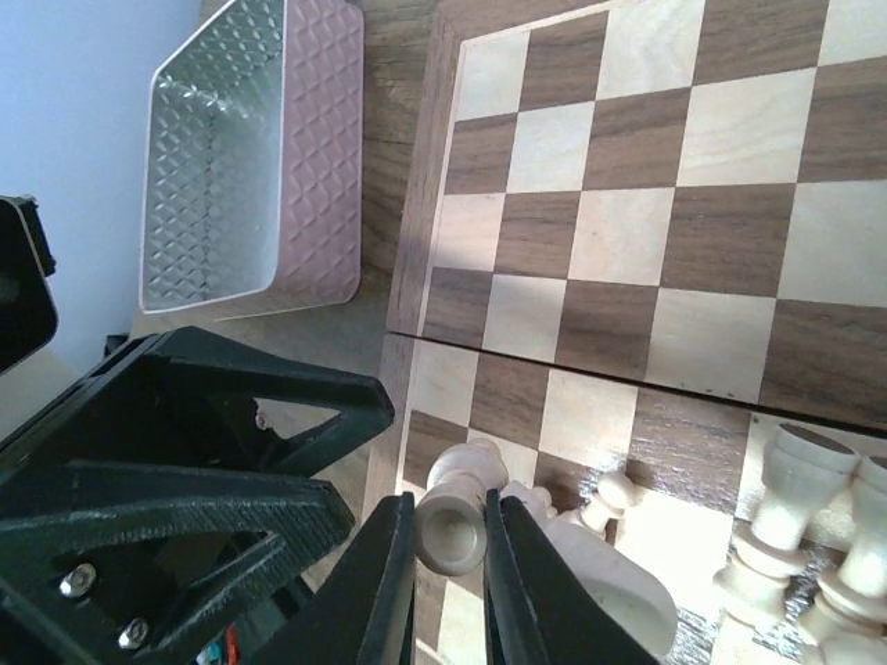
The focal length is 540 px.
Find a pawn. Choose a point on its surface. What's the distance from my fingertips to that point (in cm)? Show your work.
Where the fingertips would meet: at (449, 527), depth ≈ 9.5 cm
Pawn: at (808, 467), depth ≈ 11.8 cm
Forward = object depth - fingertip depth = 11.8 - 9.5 = 2.3 cm
Right of the fingertips ≈ 7.9 cm
Down from the fingertips ≈ -0.5 cm
Distance = sqrt(forward^2 + right^2 + down^2) = sqrt(2.3^2 + 7.9^2 + (-0.5)^2) = 8.2 cm
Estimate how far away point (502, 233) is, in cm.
19.9
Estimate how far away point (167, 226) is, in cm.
37.9
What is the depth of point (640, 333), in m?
0.162
